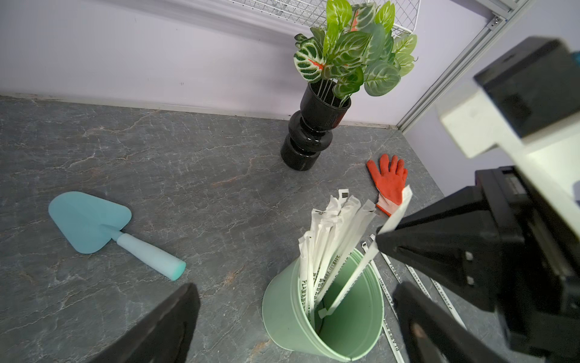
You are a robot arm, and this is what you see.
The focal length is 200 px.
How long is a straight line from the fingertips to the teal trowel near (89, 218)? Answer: Estimated at 36.1 cm.
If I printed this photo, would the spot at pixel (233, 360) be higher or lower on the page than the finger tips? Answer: The spot at pixel (233, 360) is lower in the photo.
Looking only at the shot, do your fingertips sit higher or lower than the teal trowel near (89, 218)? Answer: In the shot, the fingertips appear lower than the teal trowel near (89, 218).
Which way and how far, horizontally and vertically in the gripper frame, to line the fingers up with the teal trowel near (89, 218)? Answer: Move 29.8 cm left and 9.5 cm down.
